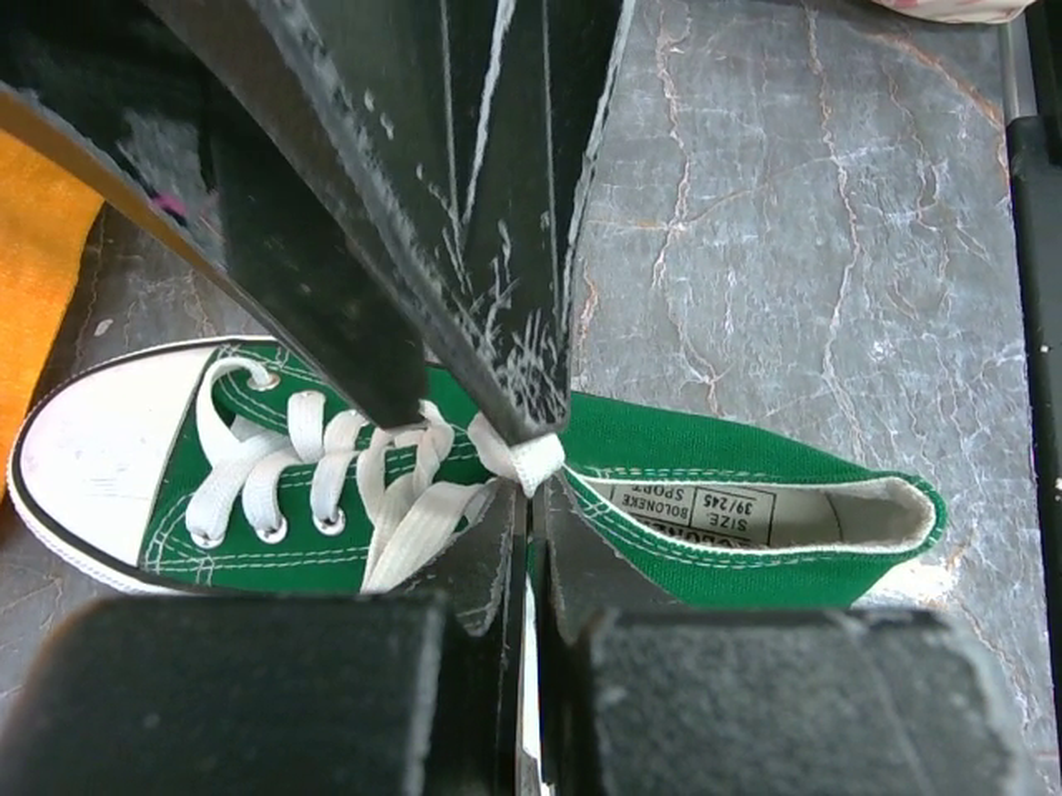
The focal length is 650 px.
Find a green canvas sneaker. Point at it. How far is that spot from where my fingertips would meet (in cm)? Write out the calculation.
Where the fingertips would meet: at (533, 481), depth ≈ 14.9 cm
Green canvas sneaker: at (201, 465), depth ≈ 18.4 cm
Forward = object depth - fingertip depth = 18.4 - 14.9 = 3.5 cm
Right of the fingertips ≈ -9.5 cm
Down from the fingertips ≈ 0.0 cm
Straight-line distance = sqrt(forward^2 + right^2 + down^2) = sqrt(3.5^2 + (-9.5)^2 + 0.0^2) = 10.1 cm
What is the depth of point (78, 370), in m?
0.245
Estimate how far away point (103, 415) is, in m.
0.192
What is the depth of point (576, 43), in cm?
9.6
